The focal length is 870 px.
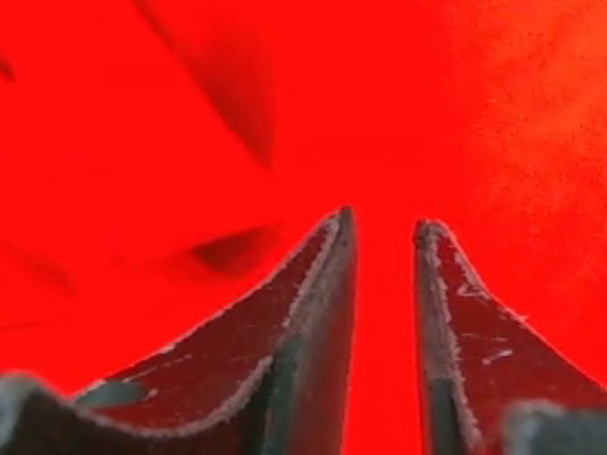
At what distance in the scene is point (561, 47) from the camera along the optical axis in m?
0.231

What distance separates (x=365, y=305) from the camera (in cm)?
22.4

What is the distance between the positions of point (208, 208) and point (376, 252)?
45mm

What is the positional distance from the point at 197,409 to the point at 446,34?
168mm

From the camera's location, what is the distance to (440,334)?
0.310ft

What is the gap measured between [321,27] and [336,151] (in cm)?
3.1

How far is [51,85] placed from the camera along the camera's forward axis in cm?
19.6

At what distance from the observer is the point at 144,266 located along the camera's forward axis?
0.208m

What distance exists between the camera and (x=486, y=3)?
0.223 meters

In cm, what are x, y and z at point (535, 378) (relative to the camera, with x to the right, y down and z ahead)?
(2.2, 1.4, 8.1)

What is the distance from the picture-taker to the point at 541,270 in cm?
23.7

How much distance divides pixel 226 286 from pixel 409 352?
0.170 feet

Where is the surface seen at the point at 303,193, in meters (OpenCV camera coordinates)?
(0.000, -0.009, 0.216)

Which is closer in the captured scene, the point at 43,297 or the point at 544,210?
the point at 43,297

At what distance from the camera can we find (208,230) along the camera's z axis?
0.211m

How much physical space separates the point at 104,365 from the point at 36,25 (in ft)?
0.257

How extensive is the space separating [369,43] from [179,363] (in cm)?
14.4

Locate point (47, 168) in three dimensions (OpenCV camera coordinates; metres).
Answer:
(-0.056, -0.013, 0.198)

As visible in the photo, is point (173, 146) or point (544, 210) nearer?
point (173, 146)

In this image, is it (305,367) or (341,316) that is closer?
(305,367)

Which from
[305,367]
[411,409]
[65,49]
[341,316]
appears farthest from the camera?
[411,409]

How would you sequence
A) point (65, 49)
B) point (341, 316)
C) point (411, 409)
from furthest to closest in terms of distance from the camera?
point (411, 409) > point (65, 49) > point (341, 316)

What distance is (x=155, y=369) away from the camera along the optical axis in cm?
8.7
